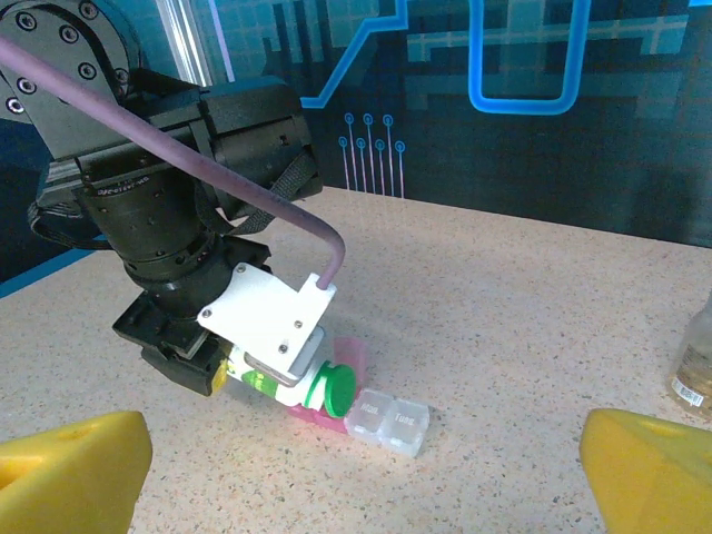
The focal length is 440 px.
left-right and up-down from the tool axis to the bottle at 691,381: 24 cm right, 14 cm down
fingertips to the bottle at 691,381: 33 cm
